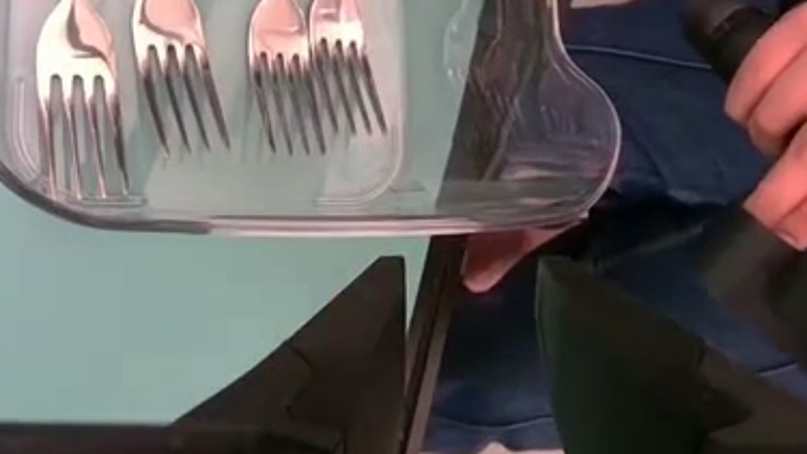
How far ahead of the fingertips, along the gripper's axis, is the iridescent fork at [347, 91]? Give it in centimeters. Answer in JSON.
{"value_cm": 17.9}

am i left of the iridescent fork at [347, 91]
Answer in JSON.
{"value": false}

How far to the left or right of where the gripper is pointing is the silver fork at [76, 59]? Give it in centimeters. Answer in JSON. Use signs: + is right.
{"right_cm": -12.0}

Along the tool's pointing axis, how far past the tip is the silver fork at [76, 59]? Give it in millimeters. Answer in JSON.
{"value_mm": 132}

